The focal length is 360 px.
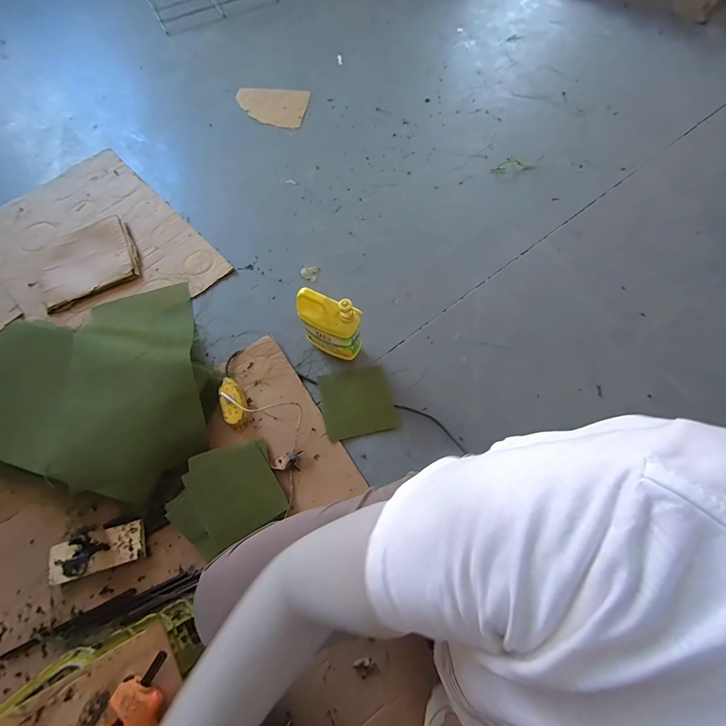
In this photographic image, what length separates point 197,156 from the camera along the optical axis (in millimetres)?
1323

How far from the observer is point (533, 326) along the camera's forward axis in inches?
38.63

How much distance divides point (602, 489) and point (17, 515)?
119.4 cm

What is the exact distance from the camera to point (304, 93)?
1373 mm

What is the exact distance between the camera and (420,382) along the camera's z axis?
3.065ft

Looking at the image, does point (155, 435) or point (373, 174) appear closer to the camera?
point (155, 435)

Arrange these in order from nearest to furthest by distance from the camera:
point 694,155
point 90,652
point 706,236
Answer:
point 90,652
point 706,236
point 694,155

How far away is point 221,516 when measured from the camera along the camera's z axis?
801mm

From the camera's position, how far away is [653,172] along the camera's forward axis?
121.1 centimetres

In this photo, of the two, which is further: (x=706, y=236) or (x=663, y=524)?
(x=706, y=236)

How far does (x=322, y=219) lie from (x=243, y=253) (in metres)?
0.28

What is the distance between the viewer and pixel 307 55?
151.2 cm

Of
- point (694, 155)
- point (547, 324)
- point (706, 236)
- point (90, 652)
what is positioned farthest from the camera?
point (694, 155)

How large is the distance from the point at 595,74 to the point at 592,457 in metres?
1.83

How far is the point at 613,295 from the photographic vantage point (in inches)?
40.12

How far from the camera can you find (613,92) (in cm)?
133.2

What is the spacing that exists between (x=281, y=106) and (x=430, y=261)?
87.7cm

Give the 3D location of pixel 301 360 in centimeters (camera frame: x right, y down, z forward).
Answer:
(-16.9, -0.7, 97.3)

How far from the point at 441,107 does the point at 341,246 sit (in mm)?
758

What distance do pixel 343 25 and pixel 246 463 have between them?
1899 mm

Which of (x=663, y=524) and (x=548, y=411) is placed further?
(x=548, y=411)

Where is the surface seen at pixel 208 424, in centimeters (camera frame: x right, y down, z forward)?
(-37.8, 15.2, 87.6)

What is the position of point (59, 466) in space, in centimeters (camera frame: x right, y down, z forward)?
(-63.8, 21.7, 74.9)
